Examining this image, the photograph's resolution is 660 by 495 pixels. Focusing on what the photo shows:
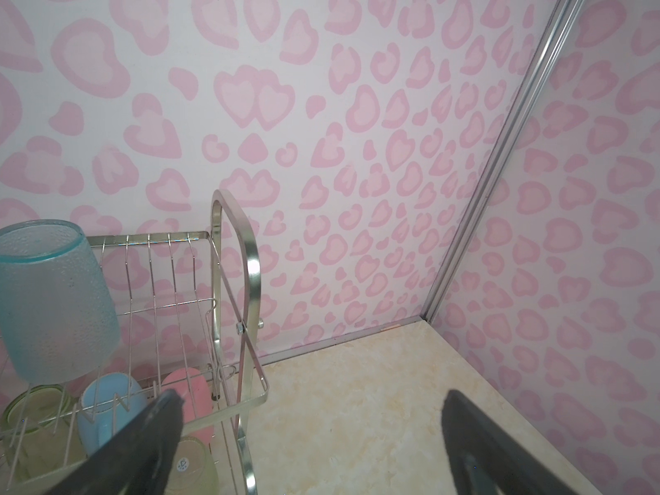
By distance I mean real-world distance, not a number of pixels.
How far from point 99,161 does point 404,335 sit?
0.76m

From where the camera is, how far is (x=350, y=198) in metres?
0.57

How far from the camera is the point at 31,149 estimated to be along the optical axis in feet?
0.98

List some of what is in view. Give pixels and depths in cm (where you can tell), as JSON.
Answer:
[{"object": "light-blue mug", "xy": [107, 403], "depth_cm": 32.3}, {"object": "pink cup", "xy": [188, 386]}, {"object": "teal tumbler", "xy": [48, 300], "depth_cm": 19.4}]

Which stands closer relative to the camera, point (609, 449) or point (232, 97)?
point (232, 97)

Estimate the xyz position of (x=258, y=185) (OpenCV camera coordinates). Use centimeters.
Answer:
(-12.5, -9.9, 46.2)

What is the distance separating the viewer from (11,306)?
0.18 m

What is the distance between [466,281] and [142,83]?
0.84m

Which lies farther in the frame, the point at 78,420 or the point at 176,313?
the point at 176,313

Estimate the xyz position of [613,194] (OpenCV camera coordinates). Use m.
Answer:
(0.539, -0.094, 0.577)

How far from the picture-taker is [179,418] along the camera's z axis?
89mm

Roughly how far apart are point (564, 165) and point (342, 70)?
519 mm

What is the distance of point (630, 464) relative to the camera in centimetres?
58.2

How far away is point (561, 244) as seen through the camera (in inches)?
25.45

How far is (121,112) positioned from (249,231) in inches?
9.94

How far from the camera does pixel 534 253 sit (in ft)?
2.26

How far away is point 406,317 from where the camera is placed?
34.99 inches

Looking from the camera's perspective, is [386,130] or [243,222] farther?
[386,130]
